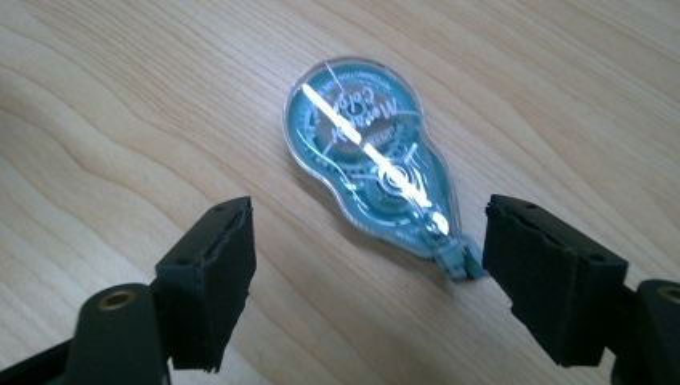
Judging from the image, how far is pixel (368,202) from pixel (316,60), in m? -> Looks like 0.068 m.
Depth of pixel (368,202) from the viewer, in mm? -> It's about 120 mm away.
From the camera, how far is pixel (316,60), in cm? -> Around 14.7 cm.
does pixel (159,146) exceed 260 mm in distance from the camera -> no
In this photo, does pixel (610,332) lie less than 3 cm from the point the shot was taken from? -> no
